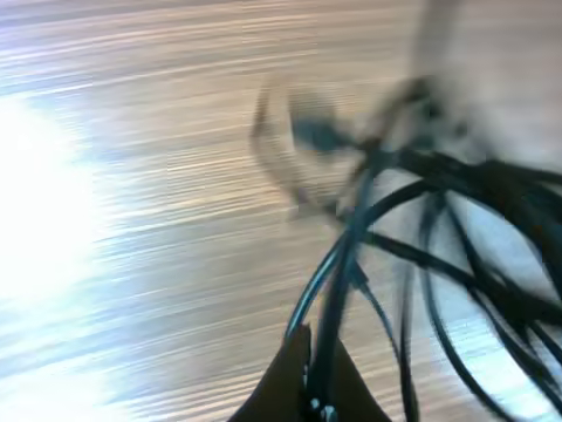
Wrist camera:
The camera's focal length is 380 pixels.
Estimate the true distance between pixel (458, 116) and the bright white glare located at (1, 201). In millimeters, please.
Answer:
349
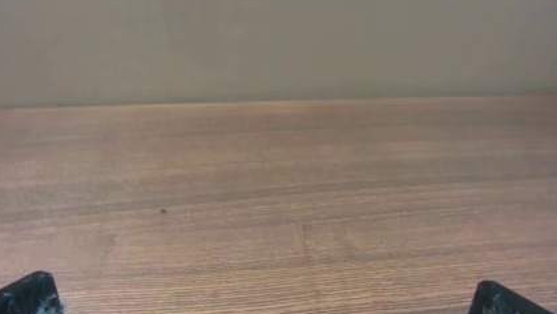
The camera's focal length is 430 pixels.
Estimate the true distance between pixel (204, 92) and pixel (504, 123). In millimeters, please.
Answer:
423
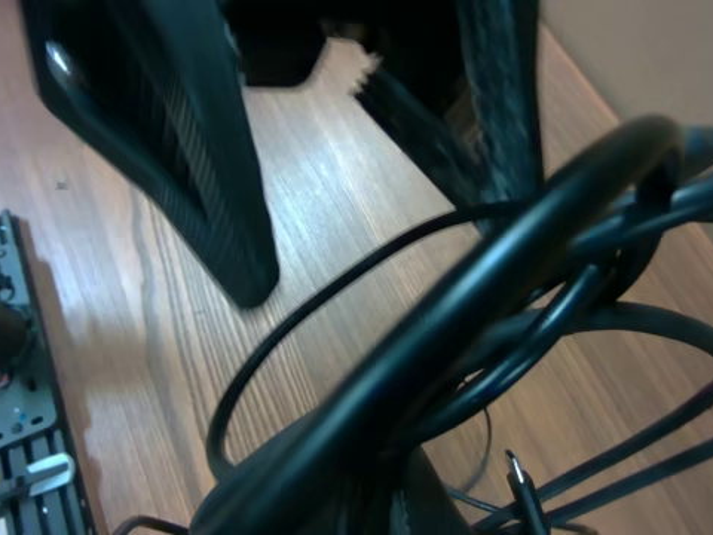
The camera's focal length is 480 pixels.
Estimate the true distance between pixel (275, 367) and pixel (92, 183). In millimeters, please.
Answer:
309
